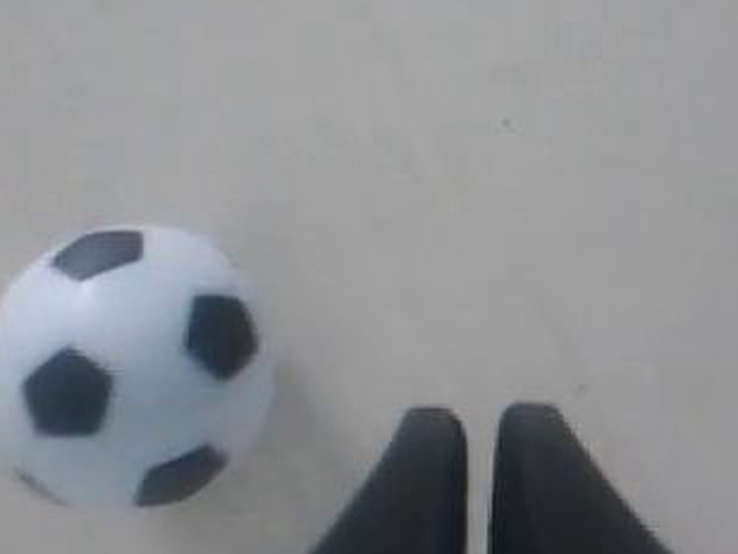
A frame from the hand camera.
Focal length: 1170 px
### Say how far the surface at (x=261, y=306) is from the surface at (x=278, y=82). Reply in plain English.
I get 1.3in.

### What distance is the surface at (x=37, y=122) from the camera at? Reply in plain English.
It's roughly 6.6in from the lens.

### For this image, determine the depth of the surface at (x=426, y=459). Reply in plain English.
I'd estimate 4.0in.

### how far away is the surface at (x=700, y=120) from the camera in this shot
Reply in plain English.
5.9in.

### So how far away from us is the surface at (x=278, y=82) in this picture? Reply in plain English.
I'd say 6.3in.

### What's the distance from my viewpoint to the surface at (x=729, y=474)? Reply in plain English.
Its depth is about 6.1in.

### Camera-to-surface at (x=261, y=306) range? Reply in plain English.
Roughly 5.8in.

